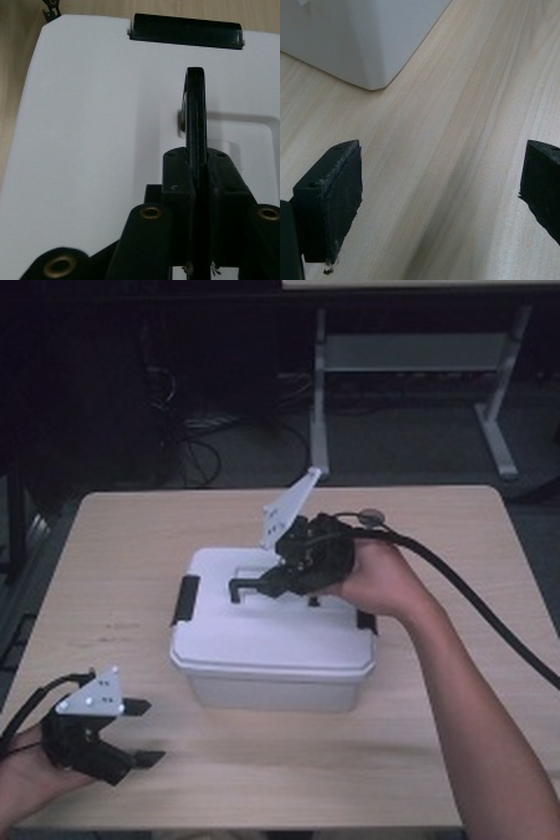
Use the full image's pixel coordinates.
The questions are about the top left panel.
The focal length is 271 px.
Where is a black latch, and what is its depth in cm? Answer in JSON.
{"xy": [186, 30], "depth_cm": 15.0}
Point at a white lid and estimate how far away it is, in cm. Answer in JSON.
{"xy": [82, 156], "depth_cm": 11.2}
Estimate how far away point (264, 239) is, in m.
0.060
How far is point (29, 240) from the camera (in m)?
0.096
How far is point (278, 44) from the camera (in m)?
0.166
